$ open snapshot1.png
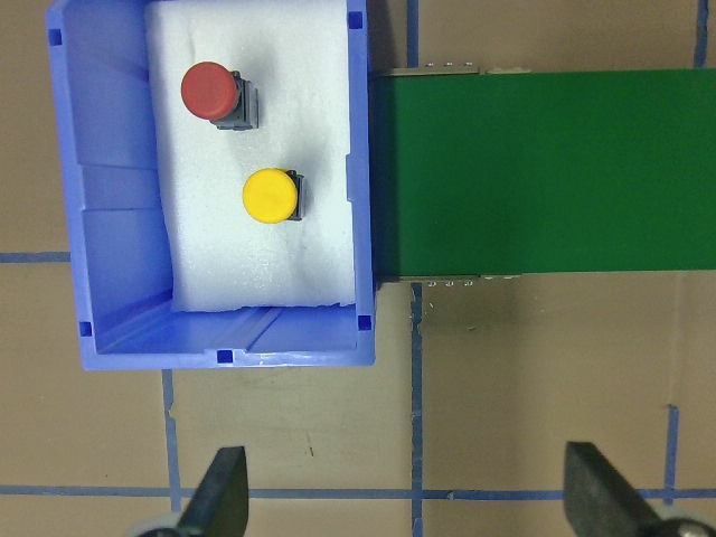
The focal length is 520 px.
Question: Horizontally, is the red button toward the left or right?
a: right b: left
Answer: b

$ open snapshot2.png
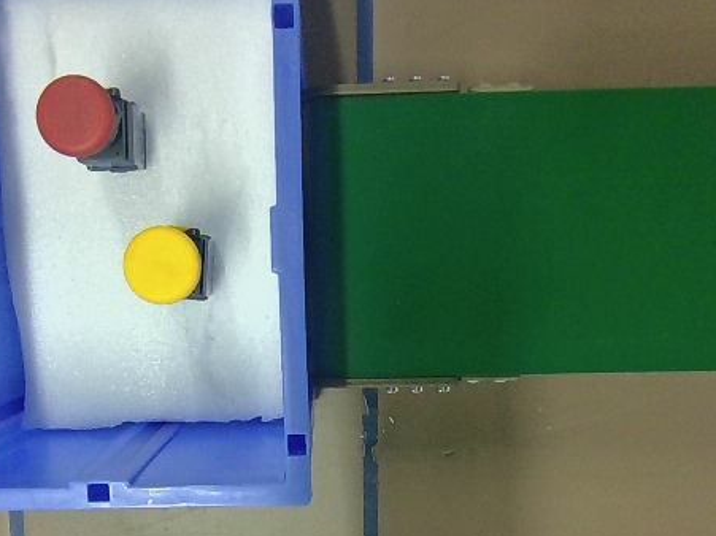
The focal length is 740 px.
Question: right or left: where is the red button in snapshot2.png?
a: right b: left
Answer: b

